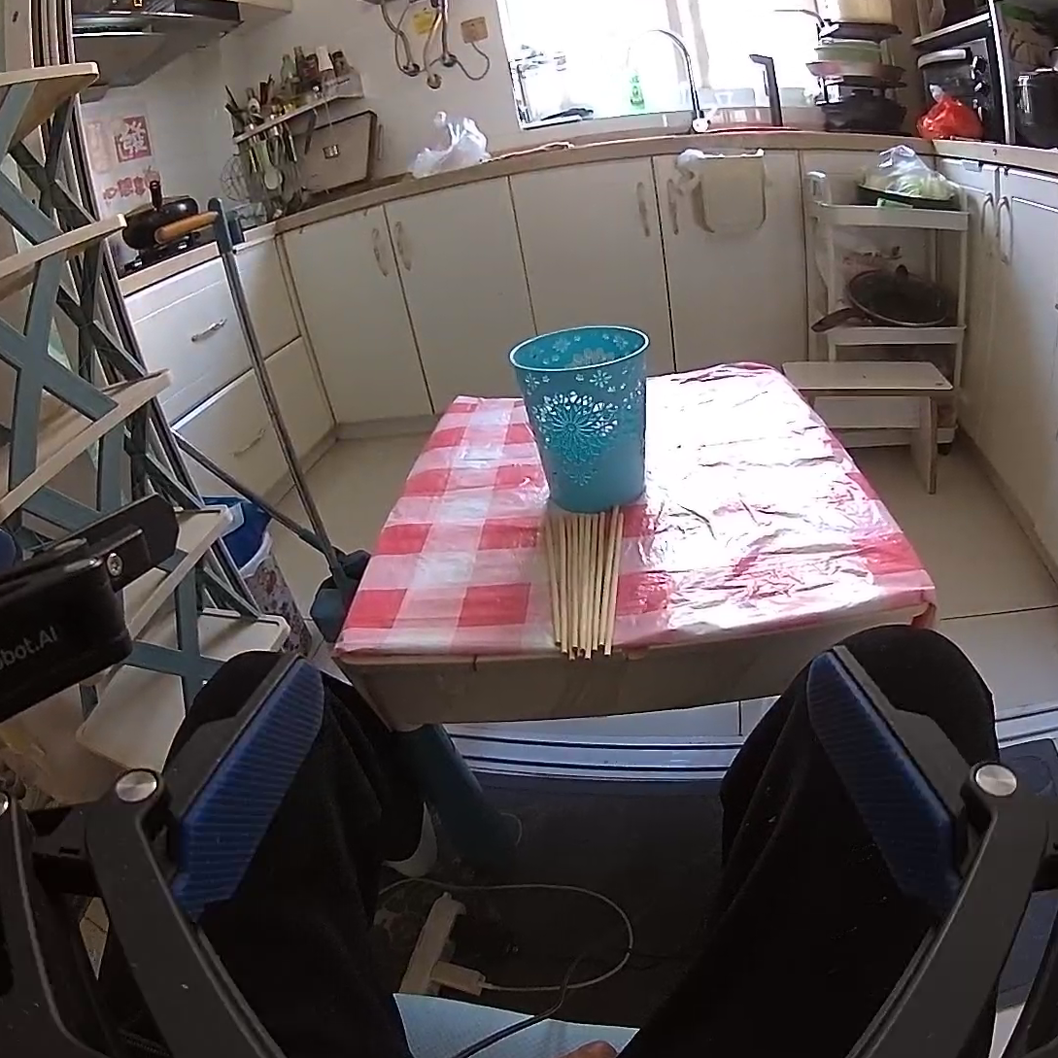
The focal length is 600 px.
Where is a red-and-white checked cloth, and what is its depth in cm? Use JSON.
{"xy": [758, 528], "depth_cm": 55.1}
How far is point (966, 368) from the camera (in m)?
1.270
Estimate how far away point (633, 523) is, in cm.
59.8
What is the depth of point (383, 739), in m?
0.528
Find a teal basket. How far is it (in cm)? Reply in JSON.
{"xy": [580, 378], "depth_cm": 53.9}
